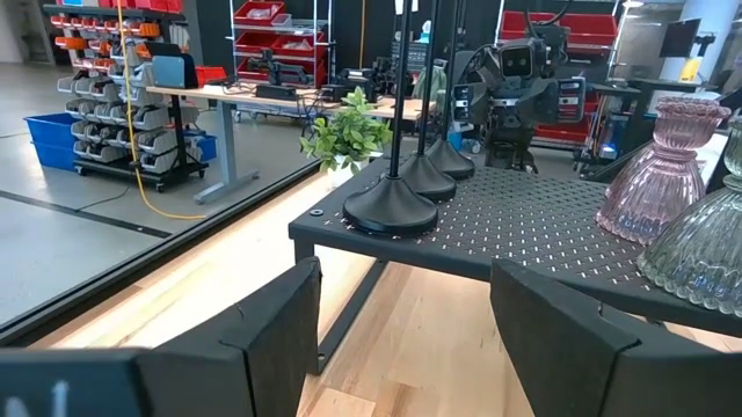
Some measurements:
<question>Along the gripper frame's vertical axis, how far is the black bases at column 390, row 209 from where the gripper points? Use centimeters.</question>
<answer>Down by 2.8 centimetres.</answer>
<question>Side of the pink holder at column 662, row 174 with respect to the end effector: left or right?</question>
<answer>Right.</answer>
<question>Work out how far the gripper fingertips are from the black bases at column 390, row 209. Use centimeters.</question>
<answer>14.1 centimetres.</answer>
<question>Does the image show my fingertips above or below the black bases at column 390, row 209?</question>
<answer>Below.</answer>
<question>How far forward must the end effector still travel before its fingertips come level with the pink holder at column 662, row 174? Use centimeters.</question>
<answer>15.1 centimetres.</answer>
